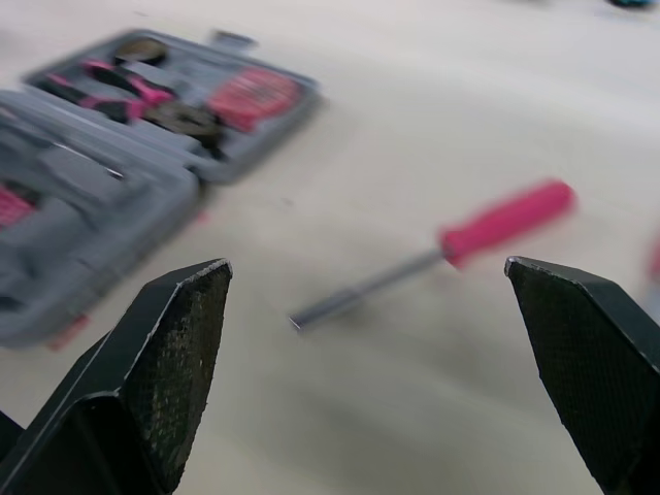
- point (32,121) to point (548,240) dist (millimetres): 329
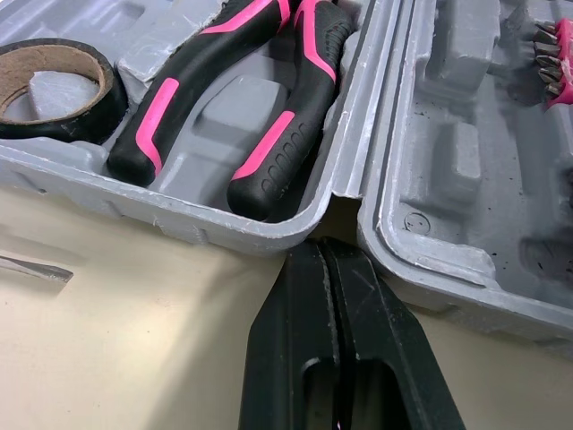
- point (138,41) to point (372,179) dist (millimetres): 88
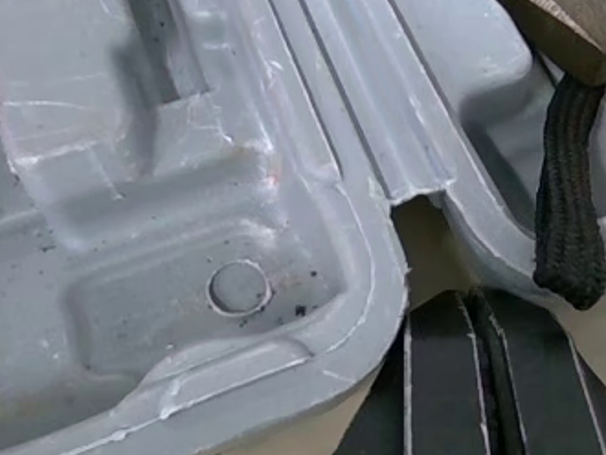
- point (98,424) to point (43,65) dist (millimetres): 50
